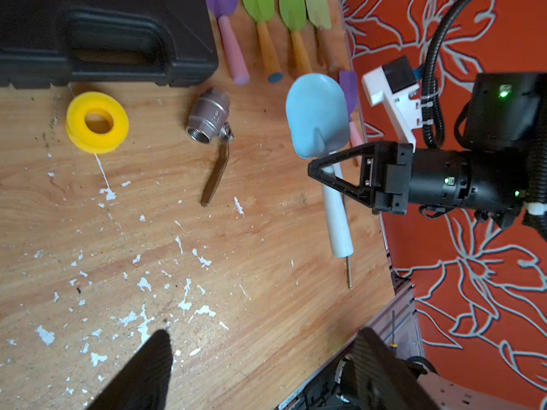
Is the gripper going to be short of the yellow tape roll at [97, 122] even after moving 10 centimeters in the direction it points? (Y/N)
Y
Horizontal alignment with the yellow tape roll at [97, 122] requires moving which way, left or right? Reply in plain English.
It's left for the yellow tape roll at [97, 122].
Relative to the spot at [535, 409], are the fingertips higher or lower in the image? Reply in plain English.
The fingertips are higher in the image.
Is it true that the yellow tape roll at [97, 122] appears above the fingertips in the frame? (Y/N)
Y.
